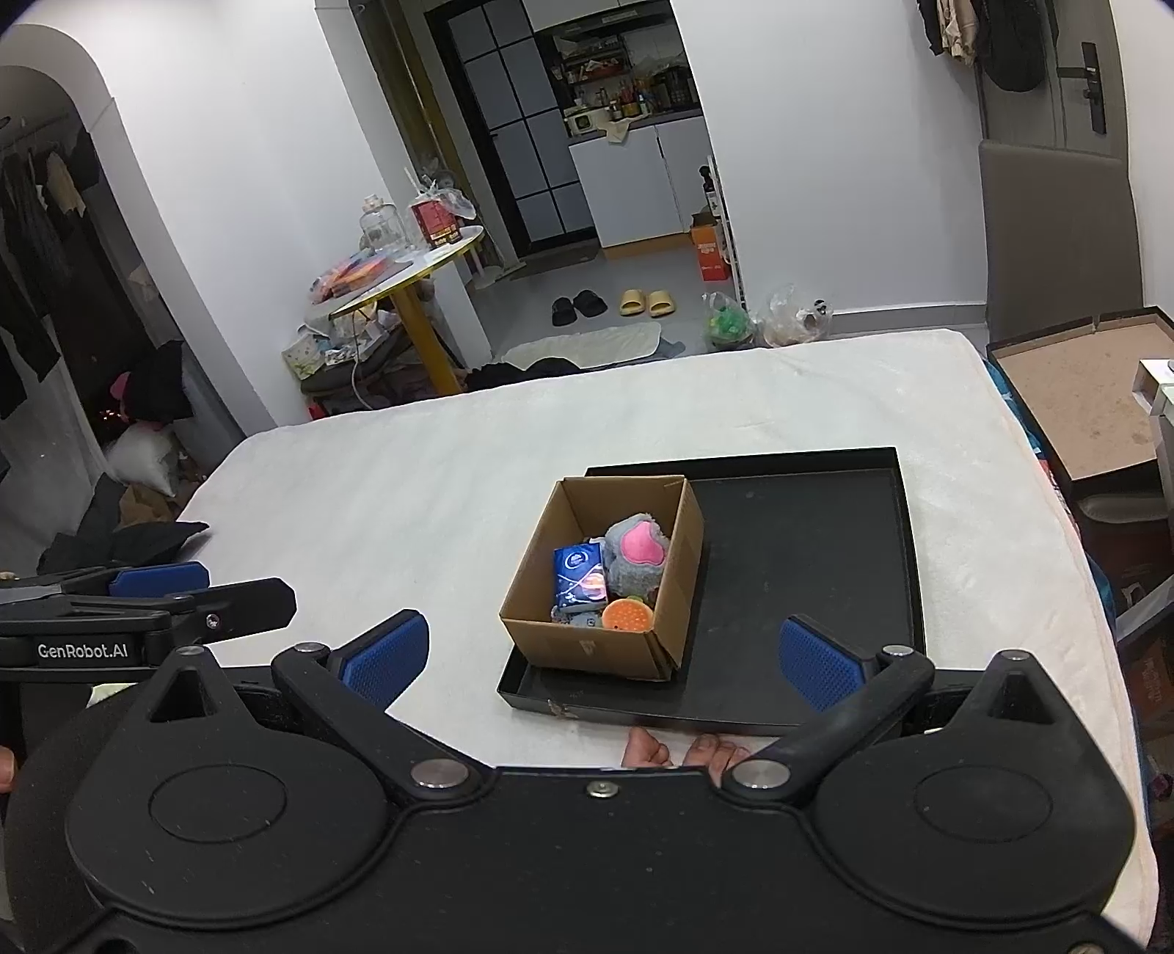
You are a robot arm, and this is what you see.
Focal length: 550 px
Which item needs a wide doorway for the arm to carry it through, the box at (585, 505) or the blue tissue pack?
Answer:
the box
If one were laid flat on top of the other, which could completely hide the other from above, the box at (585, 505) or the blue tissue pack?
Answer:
the box
